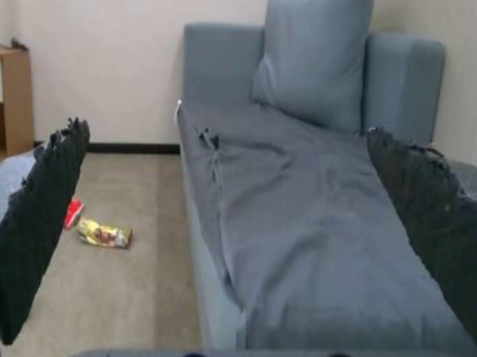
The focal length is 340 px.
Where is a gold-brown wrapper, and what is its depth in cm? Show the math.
Pixel: (99, 234)
Edge pixels: (76, 228), (130, 241)
Size in the image = sqrt((130 - 76)^2 + (241 - 228)^2) = 56 px
Physical size ≈ 19.8 cm
Depth = focal length * physical size / size in the image = 340 * 19.8 / 56 = 120.2 cm
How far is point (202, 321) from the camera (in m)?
0.791
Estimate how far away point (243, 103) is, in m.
1.709
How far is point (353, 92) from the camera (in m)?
1.226
